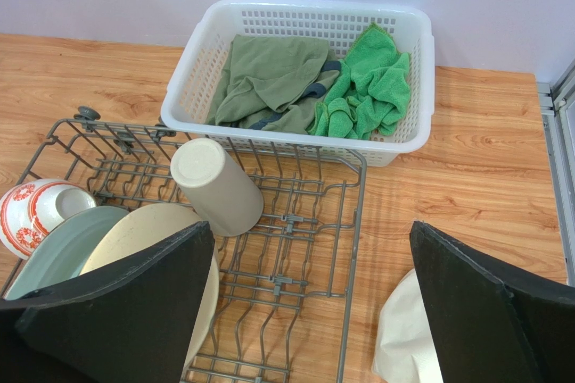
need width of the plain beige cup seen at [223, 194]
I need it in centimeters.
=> The plain beige cup seen at [223, 194]: about 6.8 cm.
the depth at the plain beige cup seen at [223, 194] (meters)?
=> I'd estimate 0.376 m.
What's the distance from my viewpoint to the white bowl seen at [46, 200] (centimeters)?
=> About 39.9 cm.
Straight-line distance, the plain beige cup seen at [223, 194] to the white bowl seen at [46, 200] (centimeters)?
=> ~21.7 cm
